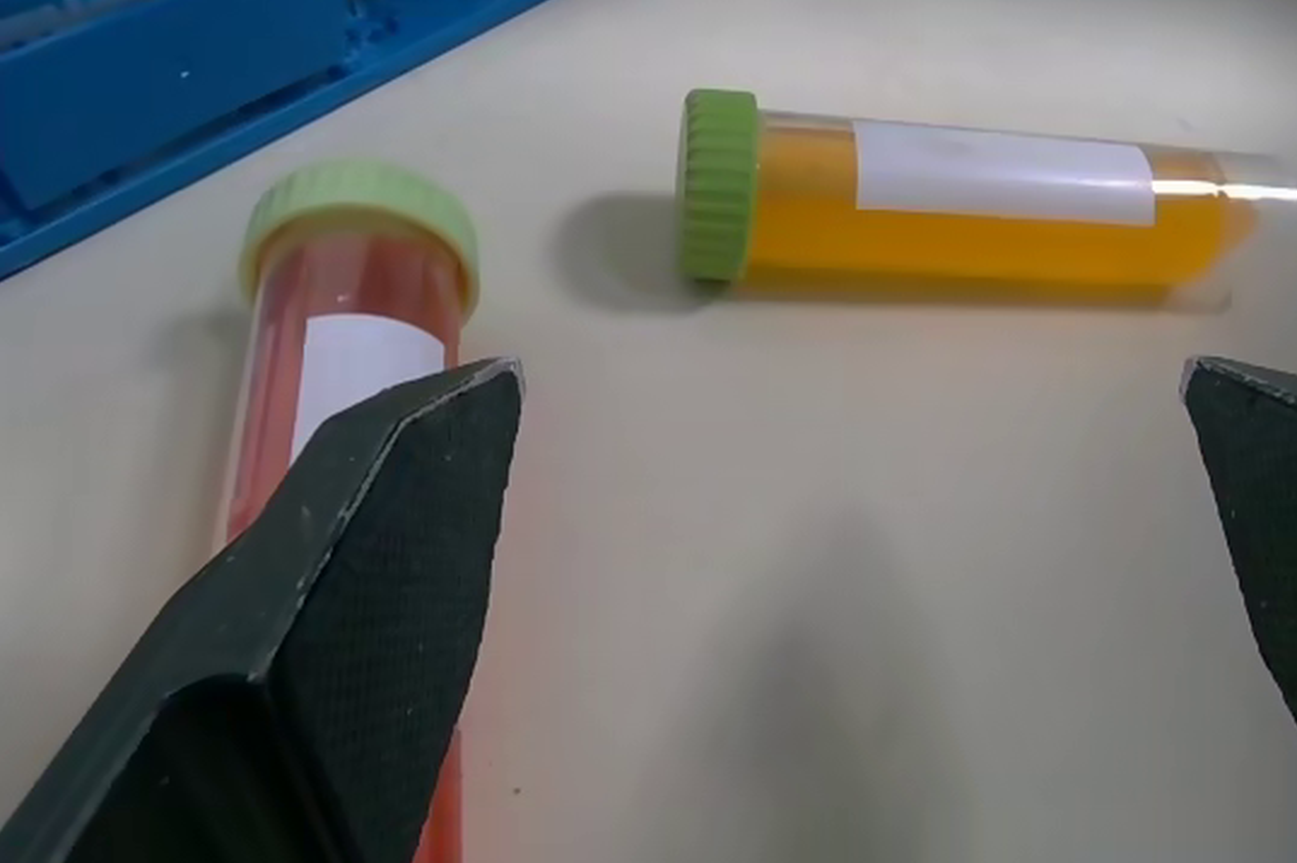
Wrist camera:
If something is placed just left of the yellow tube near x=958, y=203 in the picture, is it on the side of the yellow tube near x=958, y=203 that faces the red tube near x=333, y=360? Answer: Yes.
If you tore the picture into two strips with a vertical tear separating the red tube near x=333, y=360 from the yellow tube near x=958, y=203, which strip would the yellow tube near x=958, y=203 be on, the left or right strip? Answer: Right.
